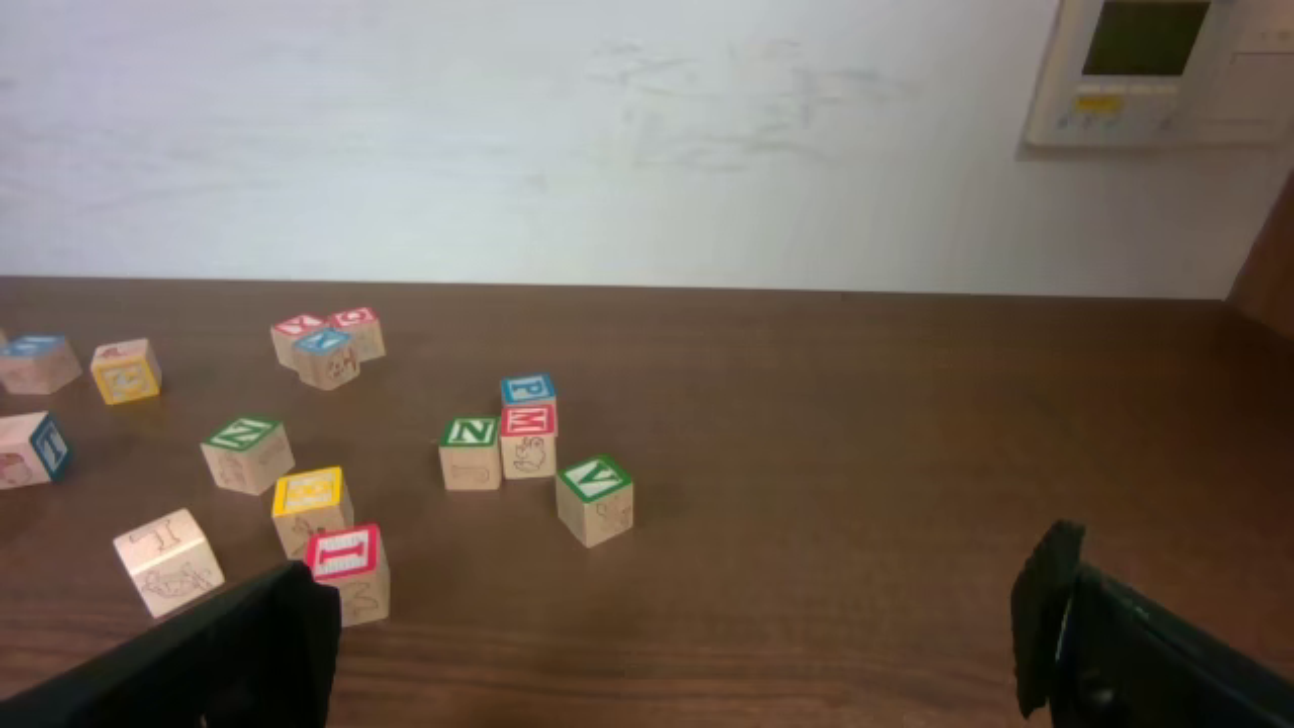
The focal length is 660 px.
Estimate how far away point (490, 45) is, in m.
0.526
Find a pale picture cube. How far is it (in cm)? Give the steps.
Location: (245, 451)
Opposite edges: (234, 419), (264, 490)
Apparent size = √((264 − 234)² + (490 − 419)²) = 77 px
Actual size ≈ 4.4 cm
Distance from the camera = focal length × actual size / apparent size = 660 × 4.4 / 77 = 37.7 cm
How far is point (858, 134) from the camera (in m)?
0.567
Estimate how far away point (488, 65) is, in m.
0.534
